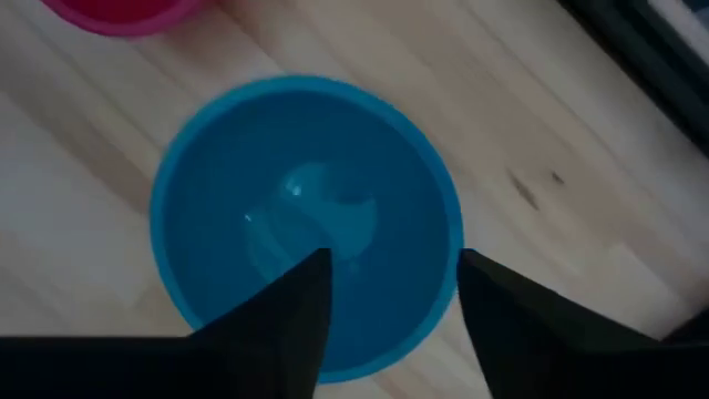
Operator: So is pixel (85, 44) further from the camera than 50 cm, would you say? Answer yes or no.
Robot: no
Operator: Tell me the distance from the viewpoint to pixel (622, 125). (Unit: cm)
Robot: 20.5 cm
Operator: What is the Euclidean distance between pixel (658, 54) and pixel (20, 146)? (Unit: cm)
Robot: 39.9 cm
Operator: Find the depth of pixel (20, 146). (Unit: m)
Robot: 0.250 m
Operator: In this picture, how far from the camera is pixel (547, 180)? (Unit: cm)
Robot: 21.6 cm
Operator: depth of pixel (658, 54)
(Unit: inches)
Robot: 7.2 in
